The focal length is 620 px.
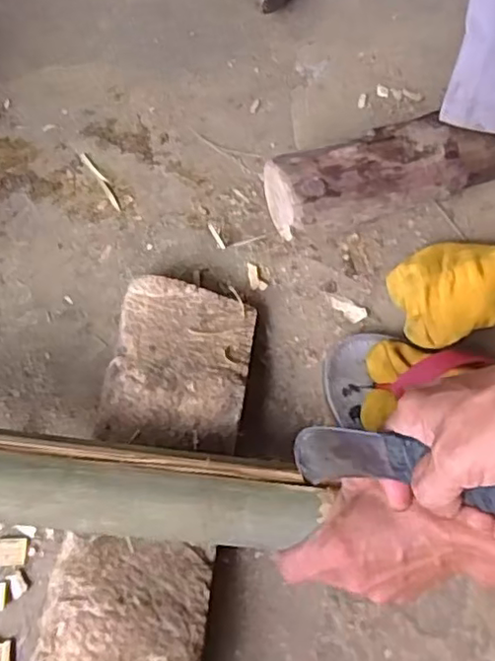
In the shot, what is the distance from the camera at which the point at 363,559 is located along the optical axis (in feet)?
1.30

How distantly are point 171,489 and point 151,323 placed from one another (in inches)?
5.11

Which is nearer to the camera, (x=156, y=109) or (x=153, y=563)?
(x=153, y=563)

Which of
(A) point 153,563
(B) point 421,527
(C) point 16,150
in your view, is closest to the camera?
(B) point 421,527

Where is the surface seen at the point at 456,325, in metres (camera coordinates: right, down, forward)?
(0.152, -0.006, 0.466)

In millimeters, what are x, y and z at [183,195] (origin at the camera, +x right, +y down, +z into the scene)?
(-56, -119, 530)

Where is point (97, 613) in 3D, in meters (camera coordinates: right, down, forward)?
(-0.097, 0.176, 0.420)

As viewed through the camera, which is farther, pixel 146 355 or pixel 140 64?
pixel 140 64

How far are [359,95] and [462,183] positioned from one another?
0.446ft

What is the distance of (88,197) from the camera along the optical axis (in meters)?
0.53

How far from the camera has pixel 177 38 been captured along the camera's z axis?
1.854 ft

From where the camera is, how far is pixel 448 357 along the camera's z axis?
1.526 ft

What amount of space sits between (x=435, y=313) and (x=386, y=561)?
17.3cm

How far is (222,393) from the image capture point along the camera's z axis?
0.46 metres

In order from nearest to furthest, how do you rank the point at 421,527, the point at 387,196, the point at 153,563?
the point at 421,527 → the point at 153,563 → the point at 387,196

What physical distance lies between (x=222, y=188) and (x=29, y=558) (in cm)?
32.2

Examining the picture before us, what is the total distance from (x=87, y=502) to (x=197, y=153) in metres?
0.31

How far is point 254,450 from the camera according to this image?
19.22 inches

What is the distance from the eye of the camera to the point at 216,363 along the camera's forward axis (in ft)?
1.53

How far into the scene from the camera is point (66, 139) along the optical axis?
21.12 inches

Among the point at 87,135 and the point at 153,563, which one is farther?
the point at 87,135

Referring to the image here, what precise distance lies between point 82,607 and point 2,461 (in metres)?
0.11

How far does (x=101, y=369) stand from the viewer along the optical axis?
492 millimetres
